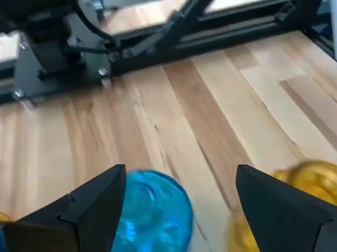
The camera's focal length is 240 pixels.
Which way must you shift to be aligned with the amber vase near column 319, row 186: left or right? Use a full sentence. The lateral correction needed for the amber vase near column 319, row 186 is to the right.
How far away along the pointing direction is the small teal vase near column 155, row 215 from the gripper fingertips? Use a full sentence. Projected onto the approach axis, the distance from the fingertips to the small teal vase near column 155, row 215 comes to 0.7 cm.
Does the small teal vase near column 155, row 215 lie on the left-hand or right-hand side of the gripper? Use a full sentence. In this image, the small teal vase near column 155, row 215 sits on the gripper's left.
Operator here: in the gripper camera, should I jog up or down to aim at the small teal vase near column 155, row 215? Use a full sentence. In the camera picture, the jaws need to travel toward the small teal vase near column 155, row 215 by going down.
